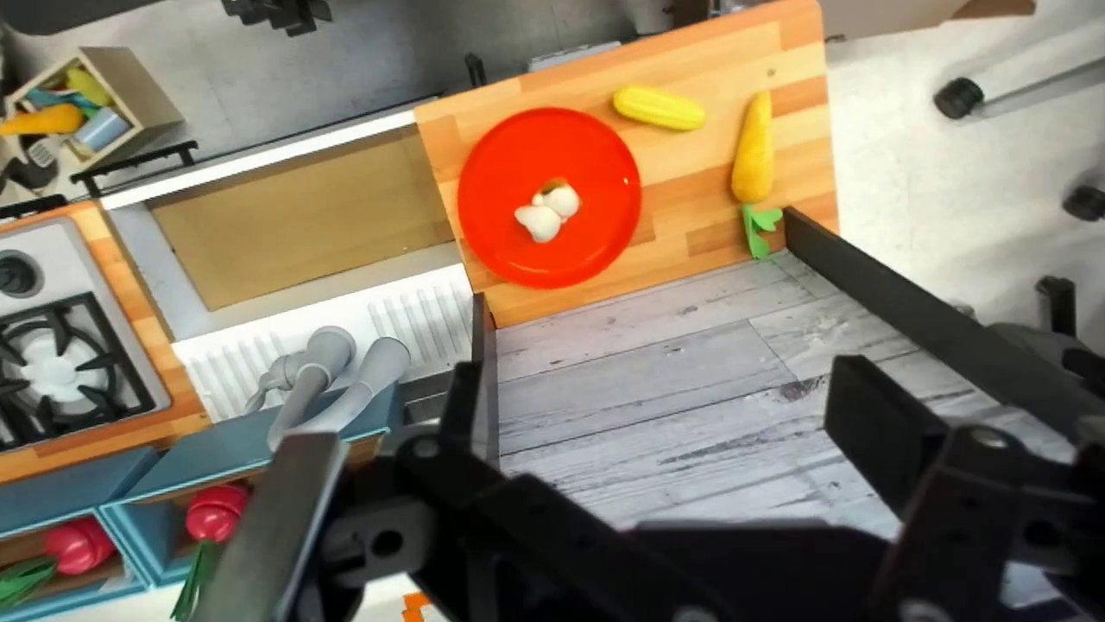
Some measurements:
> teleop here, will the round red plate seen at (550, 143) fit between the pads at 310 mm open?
Yep
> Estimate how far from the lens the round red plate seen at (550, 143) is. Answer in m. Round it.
It's 0.59 m away.
